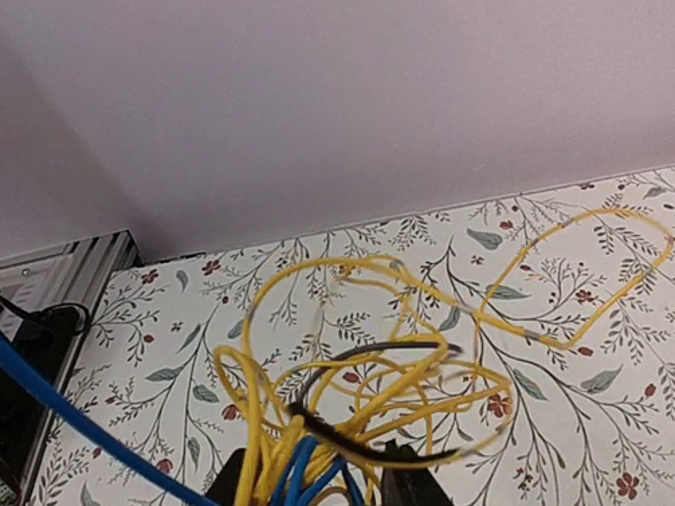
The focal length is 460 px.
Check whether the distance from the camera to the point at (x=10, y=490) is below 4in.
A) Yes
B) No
B
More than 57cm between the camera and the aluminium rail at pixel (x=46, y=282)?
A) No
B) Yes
A
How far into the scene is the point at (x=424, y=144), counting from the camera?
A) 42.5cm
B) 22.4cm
A
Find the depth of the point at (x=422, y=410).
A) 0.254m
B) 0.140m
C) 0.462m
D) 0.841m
A
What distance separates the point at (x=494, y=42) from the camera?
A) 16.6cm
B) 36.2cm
B
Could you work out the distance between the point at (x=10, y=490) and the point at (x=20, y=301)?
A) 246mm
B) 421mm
A
